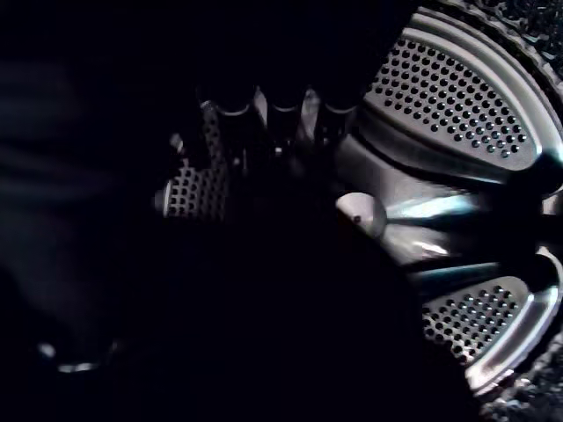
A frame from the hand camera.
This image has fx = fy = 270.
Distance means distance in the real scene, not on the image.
spatial distance the point at (420, 229) to the point at (362, 205) = 2.6 centimetres
depth at the point at (362, 205) = 11.5 centimetres
camera-to-point at (27, 303) distance = 7.5 centimetres
the point at (420, 229) depth (from camera) = 11.5 centimetres
the point at (411, 194) to the point at (19, 143) depth separation = 5.5 centimetres
